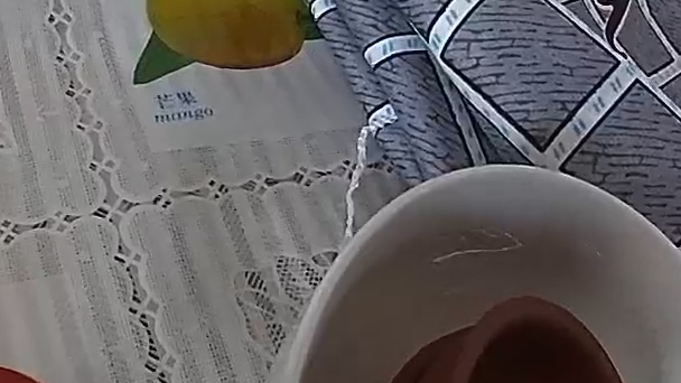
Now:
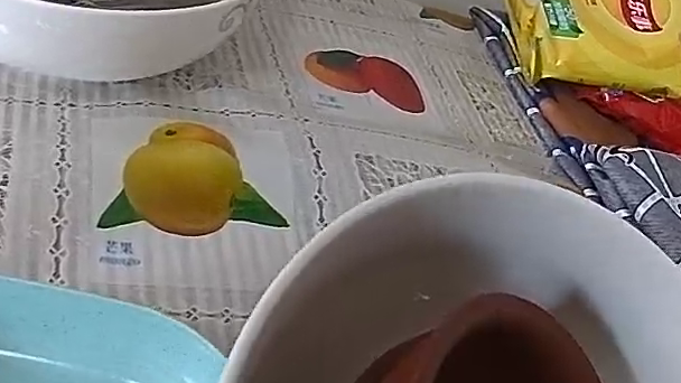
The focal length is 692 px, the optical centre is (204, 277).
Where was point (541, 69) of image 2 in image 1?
out of view
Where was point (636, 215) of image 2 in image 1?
out of view
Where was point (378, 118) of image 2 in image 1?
out of view
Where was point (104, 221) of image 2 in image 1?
out of view
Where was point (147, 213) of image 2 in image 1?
out of view
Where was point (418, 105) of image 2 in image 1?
out of view
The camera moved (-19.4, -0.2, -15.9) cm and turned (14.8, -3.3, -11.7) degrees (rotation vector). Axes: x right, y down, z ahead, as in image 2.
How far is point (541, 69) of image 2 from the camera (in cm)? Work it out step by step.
Same point in image 1: out of view, so can't triangulate
Depth: about 43.9 cm
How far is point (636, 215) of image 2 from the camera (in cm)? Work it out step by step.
Same point in image 1: out of view, so can't triangulate
Depth: about 35.3 cm
